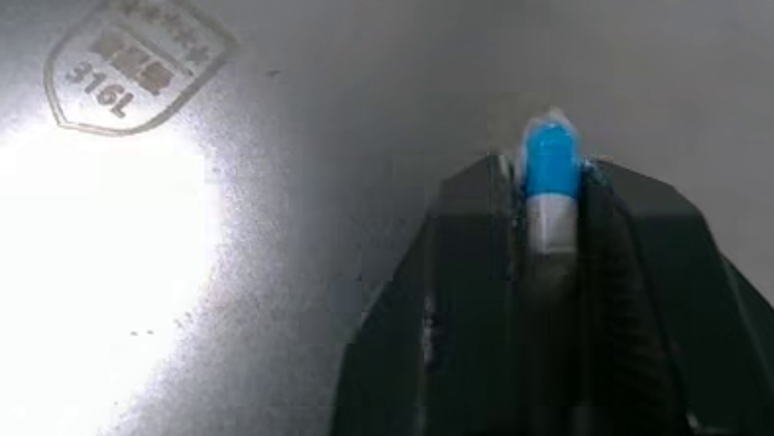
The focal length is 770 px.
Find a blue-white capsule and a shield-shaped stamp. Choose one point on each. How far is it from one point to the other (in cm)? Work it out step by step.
Blue-white capsule: pixel (547, 163), depth ~ 10.0 cm
Shield-shaped stamp: pixel (130, 55), depth ~ 10.8 cm
Offset in the image plane ~ 6.0 cm
Depth offset = 10.8 - 10.0 = 0.8 cm
Distance = sqrt(offset in the image plane**2 + depth offset**2) = sqrt(6.0**2 + 0.8**2) = 6.1 cm
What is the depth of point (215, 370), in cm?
9.2
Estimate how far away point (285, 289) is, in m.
0.098
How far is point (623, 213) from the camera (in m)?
0.080
